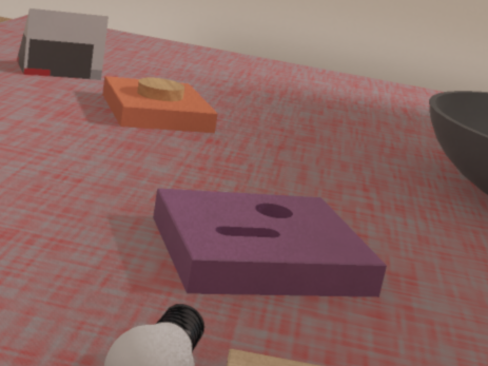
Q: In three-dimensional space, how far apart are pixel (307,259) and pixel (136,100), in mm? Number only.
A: 186
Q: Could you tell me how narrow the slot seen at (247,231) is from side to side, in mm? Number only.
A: 8
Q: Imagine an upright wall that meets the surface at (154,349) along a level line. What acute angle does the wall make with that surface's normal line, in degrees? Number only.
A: 30
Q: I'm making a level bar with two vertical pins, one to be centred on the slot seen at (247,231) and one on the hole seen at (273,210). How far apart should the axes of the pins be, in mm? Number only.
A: 26
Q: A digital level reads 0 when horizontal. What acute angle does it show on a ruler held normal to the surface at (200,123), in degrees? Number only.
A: 0
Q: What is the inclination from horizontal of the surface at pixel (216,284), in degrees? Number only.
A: 90
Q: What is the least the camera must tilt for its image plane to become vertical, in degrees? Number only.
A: 19
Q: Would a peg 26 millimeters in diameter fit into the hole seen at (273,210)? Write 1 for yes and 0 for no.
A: 0
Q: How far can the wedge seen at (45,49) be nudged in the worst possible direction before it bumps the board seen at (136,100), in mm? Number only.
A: 34
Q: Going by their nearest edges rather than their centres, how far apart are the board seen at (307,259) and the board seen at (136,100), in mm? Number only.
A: 115
